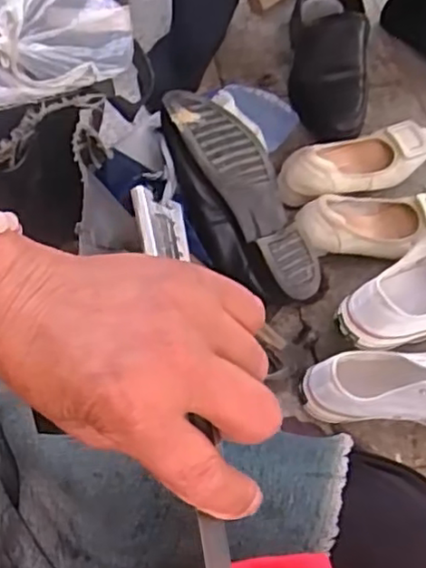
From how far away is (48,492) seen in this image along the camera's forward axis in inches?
10.81

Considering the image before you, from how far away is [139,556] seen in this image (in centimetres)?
27.3

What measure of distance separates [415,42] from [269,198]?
0.477 metres

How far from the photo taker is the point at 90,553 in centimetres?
26.9

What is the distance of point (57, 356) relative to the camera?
217mm

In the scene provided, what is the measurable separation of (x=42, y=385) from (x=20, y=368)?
0.012 metres

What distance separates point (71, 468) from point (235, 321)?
124 mm

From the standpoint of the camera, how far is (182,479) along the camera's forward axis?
215 mm

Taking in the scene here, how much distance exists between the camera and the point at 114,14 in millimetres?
714

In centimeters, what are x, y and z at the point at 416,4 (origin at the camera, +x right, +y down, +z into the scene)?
(28.5, -39.6, 106.3)

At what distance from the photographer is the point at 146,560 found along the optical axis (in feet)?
0.892

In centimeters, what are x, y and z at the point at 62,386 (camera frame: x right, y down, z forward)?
(-5.3, 3.6, 21.3)

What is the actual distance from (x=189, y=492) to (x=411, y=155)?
80.5cm

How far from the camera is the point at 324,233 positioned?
2.759 feet

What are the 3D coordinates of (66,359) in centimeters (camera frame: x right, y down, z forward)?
(-5.1, 2.7, 21.5)

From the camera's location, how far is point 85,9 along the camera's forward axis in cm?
71.0
